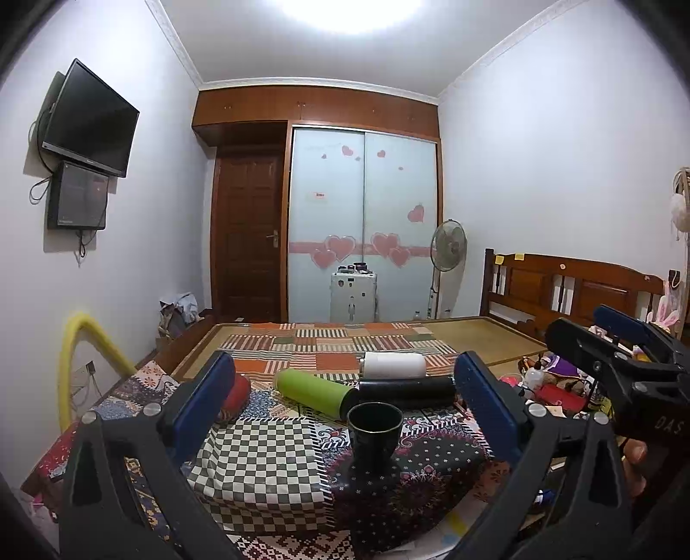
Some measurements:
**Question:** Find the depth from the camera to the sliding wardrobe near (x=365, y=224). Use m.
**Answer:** 2.42 m

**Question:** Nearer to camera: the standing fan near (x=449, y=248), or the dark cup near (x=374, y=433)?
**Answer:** the dark cup

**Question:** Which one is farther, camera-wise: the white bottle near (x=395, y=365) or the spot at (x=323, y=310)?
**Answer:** the spot at (x=323, y=310)

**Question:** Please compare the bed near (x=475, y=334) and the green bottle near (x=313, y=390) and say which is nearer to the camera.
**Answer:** the green bottle

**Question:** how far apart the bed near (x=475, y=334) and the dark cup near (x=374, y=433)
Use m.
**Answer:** 1.38 m

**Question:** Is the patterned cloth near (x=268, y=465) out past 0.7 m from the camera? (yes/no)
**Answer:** no

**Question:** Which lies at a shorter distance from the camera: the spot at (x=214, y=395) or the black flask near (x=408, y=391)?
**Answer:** the spot at (x=214, y=395)

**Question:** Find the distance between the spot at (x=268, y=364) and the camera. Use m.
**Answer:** 1.04 m

